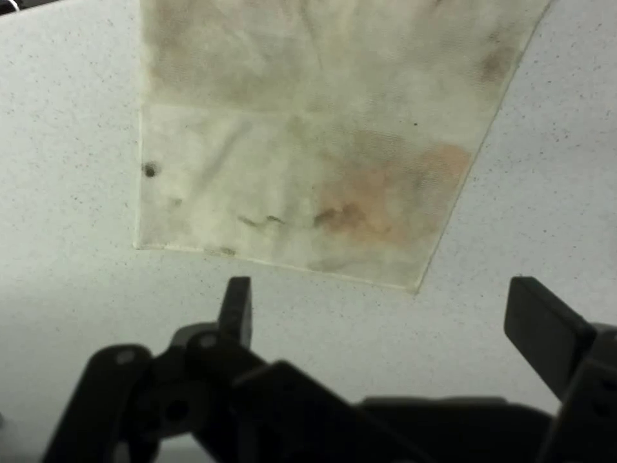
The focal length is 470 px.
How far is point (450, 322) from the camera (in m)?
0.515
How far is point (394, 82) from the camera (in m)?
0.375
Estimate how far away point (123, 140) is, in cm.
42.7
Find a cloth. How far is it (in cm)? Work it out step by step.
Pixel: (322, 99)
Edge pixels: (142, 135), (479, 144)
Apparent size = √((479 − 142)² + (144 − 135)²) = 337 px
Real size ≈ 29.2 cm
Depth = focal length × real size ÷ apparent size = 470 × 29.2 ÷ 337 = 40.7 cm
